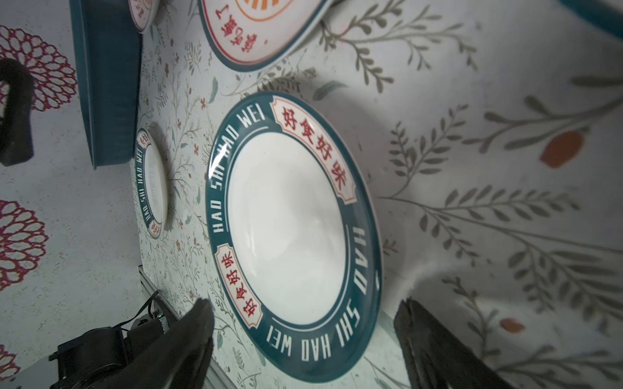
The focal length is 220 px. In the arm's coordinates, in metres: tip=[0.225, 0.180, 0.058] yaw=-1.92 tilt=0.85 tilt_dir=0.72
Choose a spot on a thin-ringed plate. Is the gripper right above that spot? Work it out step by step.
Thin-ringed plate: pixel (293, 229)
Spot straight below the gripper: (349, 284)
Error right in the image ≈ -0.053 m
Error up in the image ≈ 0.018 m
Image right, in the arm's axes = (cos(yaw), sin(yaw)) = (cos(-1.92), sin(-1.92)) = (-0.342, -0.940)
Image up, in the arm's axes = (-sin(yaw), cos(yaw)) = (0.940, -0.342)
Move = error right × image right + error up × image up = -0.053 × (-0.342, -0.940) + 0.018 × (0.940, -0.342) = (0.035, 0.044) m
New position = tip + move = (0.225, 0.180) + (0.035, 0.044) = (0.260, 0.224) m
Distance to move = √(0.035² + 0.044²) = 0.056 m
Lined up (within 0.02 m)? 0.056 ≥ 0.02, so no
